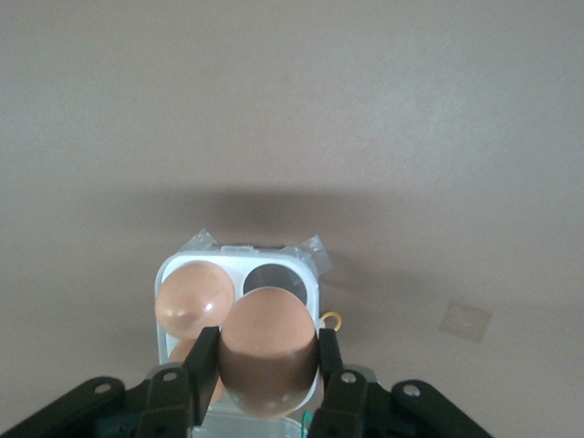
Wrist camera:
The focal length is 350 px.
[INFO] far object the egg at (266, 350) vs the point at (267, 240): the point at (267, 240)
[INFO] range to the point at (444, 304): 23.7 centimeters
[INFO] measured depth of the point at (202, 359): 13.1 centimeters
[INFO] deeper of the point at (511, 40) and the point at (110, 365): the point at (110, 365)
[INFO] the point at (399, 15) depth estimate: 21.5 centimeters
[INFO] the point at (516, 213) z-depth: 22.4 centimeters
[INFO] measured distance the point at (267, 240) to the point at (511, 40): 19.6 centimeters
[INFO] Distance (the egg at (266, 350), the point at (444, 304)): 15.1 centimeters
